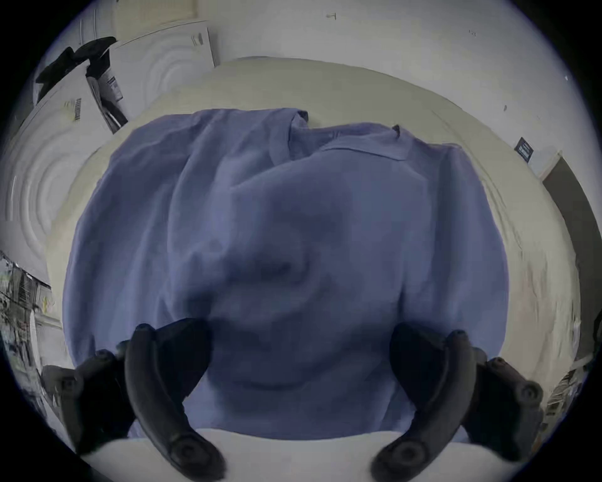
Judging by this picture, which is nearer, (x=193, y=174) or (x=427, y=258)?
(x=427, y=258)

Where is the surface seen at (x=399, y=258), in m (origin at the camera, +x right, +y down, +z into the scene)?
(0.058, 0.010, 0.095)

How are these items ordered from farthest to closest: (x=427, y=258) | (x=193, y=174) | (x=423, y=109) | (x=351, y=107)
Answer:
(x=423, y=109), (x=351, y=107), (x=193, y=174), (x=427, y=258)

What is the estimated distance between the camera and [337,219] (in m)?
0.102

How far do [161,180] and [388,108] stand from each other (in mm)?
323

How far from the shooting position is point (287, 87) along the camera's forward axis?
238mm

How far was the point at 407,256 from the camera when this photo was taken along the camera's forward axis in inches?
3.74

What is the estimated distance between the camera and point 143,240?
10.2 cm

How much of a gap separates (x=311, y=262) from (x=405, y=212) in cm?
6.9

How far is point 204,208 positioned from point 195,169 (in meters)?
0.040

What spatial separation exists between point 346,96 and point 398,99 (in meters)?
0.139

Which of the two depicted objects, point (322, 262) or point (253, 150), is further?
point (253, 150)

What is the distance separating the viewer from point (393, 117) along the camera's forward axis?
0.638 ft

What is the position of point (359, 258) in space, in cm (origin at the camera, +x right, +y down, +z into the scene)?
(3.3, 0.9, 9.6)

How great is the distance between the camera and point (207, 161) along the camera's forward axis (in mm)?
122

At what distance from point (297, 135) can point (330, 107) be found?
12.0 cm

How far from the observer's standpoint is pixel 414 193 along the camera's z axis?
10.5cm

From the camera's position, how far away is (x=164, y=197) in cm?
11.5

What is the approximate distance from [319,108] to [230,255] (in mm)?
213

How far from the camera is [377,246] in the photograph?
9.8 cm

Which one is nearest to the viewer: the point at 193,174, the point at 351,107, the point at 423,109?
the point at 193,174

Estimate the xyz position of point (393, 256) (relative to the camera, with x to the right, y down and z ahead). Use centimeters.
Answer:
(5.4, 0.9, 9.6)

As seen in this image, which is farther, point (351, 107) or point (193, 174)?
point (351, 107)
